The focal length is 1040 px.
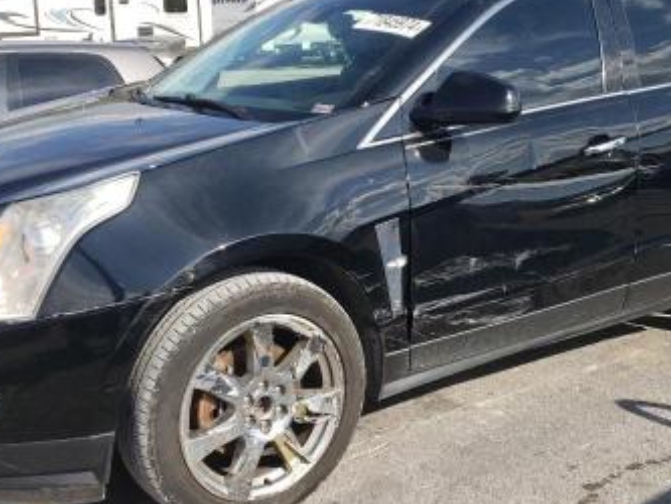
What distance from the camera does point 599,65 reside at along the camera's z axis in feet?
13.6

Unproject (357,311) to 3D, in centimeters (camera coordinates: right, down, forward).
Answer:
(8, 20, 354)

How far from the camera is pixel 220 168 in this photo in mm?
3279

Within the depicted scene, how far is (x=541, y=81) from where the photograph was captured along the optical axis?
3.97m

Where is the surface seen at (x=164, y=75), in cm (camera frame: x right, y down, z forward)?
(-76, -79, 467)

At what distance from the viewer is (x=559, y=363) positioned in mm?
4752

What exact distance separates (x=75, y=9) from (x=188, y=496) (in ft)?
68.7

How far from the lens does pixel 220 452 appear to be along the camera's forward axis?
337 centimetres

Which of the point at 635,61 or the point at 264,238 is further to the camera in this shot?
the point at 635,61

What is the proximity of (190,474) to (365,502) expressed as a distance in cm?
64

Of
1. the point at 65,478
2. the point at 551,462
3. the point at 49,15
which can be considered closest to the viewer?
the point at 65,478

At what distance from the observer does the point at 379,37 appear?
12.8 feet

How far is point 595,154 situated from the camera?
158 inches

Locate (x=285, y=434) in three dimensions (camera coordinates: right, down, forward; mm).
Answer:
(-163, 592, 3411)

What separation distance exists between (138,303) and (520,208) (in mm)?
1507

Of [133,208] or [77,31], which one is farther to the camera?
[77,31]

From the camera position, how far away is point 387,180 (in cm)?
352

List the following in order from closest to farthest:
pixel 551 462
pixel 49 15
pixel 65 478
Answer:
1. pixel 65 478
2. pixel 551 462
3. pixel 49 15

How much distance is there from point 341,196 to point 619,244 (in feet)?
4.47

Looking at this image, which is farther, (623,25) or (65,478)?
(623,25)

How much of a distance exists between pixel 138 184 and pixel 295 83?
963 millimetres

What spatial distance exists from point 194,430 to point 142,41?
201 inches

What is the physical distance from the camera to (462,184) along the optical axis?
367 centimetres
